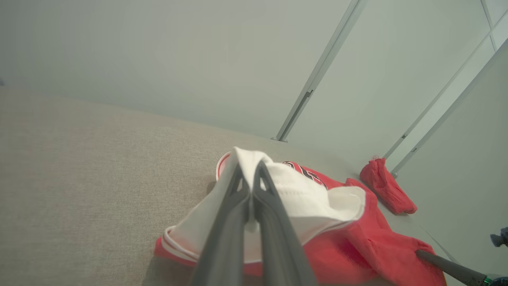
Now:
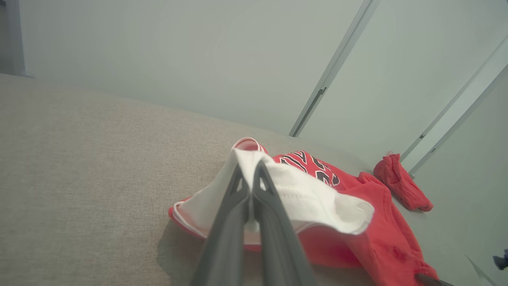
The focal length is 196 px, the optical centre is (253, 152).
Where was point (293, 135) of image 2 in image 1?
[280, 138]
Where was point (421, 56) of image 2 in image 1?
[403, 59]
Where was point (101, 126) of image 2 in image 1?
[72, 141]
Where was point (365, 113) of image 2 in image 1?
[350, 115]
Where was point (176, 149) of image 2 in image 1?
[157, 165]
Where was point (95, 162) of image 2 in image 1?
[64, 186]
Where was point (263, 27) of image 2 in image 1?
[249, 29]
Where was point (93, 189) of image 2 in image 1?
[61, 218]
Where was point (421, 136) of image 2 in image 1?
[403, 136]
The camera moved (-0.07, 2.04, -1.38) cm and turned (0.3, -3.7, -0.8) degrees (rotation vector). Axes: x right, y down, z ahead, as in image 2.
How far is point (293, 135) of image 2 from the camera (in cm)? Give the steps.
In image 1: (280, 138)
Lens distortion: small
With the camera's turn undone = (280, 138) rotated by (-0.3, 3.7, 0.8) degrees = (293, 139)
Disparity in y = 139 - 135 = 4 px, too small to triangulate
Depth by eye ≈ 93.9 cm
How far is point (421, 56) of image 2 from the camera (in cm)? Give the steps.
In image 1: (403, 59)
Lens distortion: too large to triangulate
Depth by eye ≈ 87.6 cm
